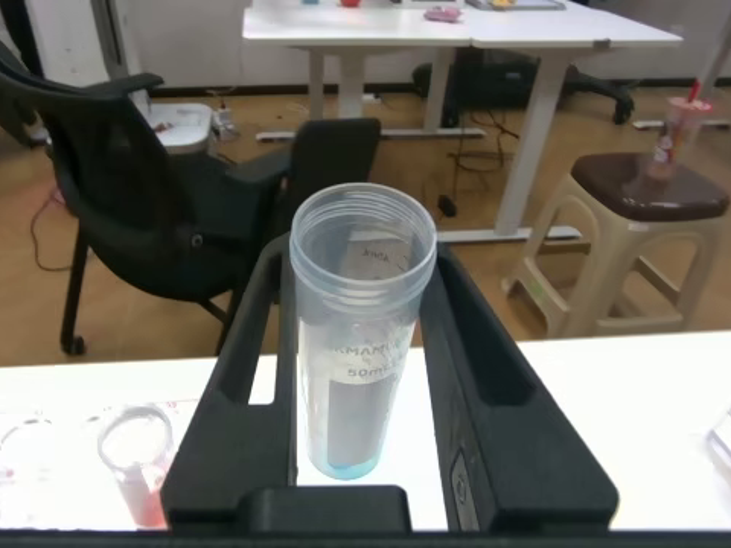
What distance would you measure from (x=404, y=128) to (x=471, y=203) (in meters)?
0.761

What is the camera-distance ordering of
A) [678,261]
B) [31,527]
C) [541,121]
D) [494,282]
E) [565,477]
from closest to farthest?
[565,477] → [31,527] → [541,121] → [494,282] → [678,261]

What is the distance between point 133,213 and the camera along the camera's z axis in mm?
806

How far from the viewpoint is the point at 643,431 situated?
0.365 meters

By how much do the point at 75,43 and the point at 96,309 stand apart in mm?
855

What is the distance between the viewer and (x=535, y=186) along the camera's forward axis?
2200mm

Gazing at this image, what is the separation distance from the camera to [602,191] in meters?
1.208

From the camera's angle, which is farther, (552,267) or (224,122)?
(224,122)

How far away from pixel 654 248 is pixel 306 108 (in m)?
1.860

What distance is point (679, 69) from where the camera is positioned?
3.292m

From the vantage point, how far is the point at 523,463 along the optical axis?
2.92 inches

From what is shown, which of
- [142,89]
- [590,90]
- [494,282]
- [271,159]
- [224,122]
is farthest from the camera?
[590,90]

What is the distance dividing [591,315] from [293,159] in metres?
0.904

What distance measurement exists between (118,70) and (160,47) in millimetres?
1165

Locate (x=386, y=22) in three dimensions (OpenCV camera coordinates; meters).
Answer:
(0.055, -0.709, 1.387)

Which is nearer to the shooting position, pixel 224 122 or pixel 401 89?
pixel 224 122

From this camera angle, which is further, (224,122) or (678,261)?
(224,122)

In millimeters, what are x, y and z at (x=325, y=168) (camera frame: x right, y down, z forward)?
(-68, -175, 809)

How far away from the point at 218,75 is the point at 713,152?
260.0cm

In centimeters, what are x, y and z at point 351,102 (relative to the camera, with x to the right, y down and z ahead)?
(-4.5, -49.6, 142.2)

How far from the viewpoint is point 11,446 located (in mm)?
288

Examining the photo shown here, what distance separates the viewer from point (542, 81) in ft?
4.873

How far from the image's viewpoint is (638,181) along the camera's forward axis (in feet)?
4.036
